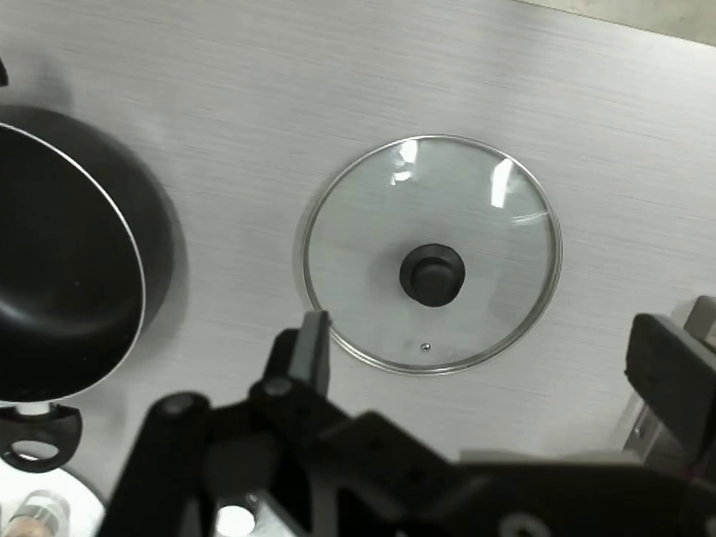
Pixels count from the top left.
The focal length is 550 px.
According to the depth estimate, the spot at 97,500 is 26.1 inches from the camera.
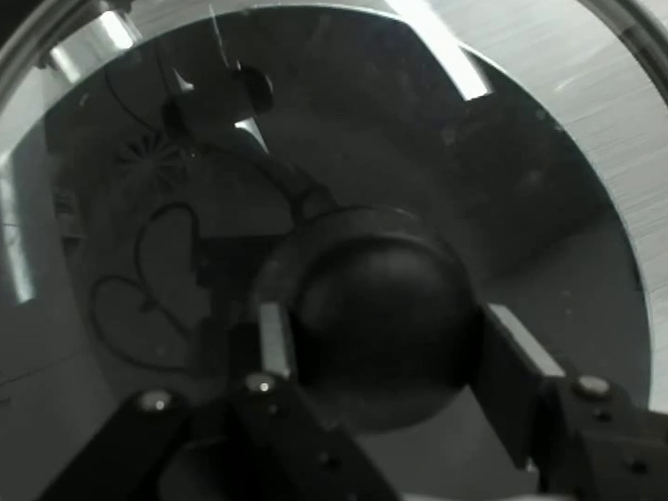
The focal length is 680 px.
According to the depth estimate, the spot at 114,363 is 7.9 inches from the camera.
